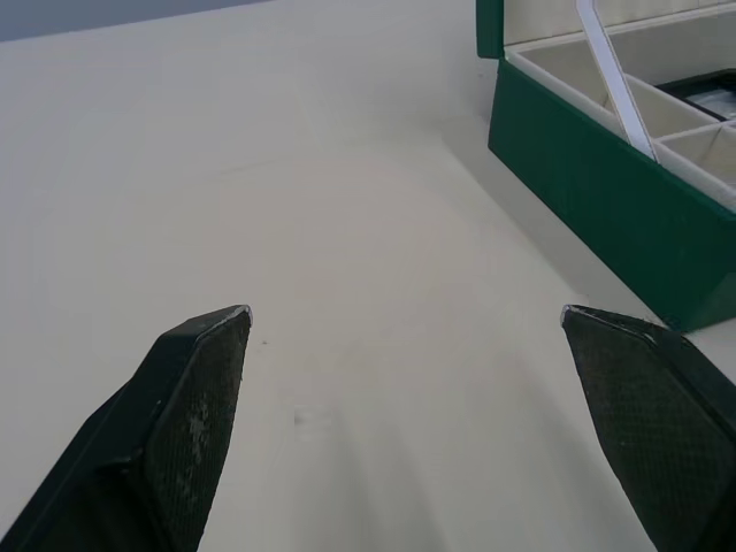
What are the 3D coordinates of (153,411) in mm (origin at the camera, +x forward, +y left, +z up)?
(60, 28, -18)

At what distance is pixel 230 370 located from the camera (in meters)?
0.09

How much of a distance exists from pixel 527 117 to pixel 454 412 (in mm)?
170

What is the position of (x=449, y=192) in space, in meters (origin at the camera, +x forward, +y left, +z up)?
(0.272, -0.050, 0.050)

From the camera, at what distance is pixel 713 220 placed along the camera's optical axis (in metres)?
0.16

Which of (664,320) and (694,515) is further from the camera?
(664,320)

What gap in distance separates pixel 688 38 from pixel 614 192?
166 mm

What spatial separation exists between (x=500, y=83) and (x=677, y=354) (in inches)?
9.30

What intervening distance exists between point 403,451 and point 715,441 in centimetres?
11.5

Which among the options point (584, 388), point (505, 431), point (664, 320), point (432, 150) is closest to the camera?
point (584, 388)

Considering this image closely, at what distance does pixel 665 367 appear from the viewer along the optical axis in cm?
6.8

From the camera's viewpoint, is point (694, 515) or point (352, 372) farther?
point (352, 372)

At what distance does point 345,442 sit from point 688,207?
154 mm

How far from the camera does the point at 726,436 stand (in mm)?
57

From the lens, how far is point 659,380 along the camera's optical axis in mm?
69

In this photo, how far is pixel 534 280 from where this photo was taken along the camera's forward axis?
0.709 ft

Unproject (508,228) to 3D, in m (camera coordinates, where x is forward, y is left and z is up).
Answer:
(0.245, -0.077, 0.026)

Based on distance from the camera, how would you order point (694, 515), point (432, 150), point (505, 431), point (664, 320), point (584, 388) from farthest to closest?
point (432, 150) > point (664, 320) > point (505, 431) > point (584, 388) > point (694, 515)

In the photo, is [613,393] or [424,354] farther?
[424,354]

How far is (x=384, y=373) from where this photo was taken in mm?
183

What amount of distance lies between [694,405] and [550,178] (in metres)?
0.20

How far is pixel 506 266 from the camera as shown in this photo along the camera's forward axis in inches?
8.81

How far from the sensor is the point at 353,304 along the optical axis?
0.21 meters
